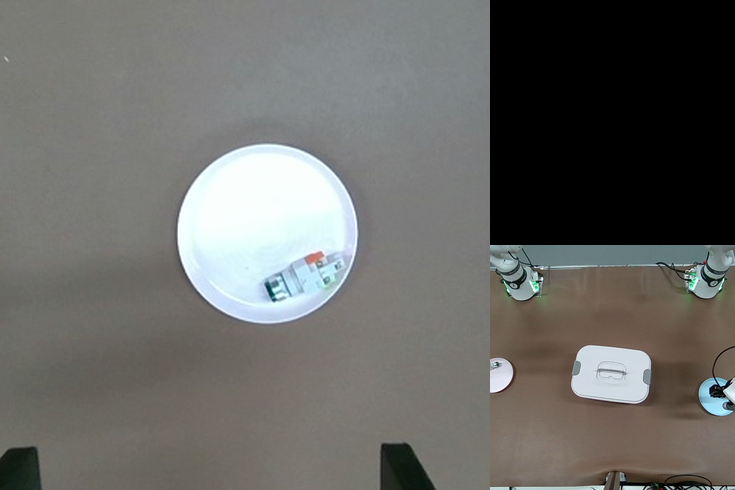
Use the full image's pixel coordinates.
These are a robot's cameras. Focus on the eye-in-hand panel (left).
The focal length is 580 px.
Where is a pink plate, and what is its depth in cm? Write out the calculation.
Pixel: (245, 221)
Edges: (177, 234), (357, 234)
Apparent span = 357 − 177 = 180 px
Actual span ≈ 18.6 cm
Depth = focal length × actual span ÷ apparent span = 580 × 18.6 ÷ 180 = 59.9 cm
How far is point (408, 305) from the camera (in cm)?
62.1
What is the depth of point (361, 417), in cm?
64.0
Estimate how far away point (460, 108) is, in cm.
59.2
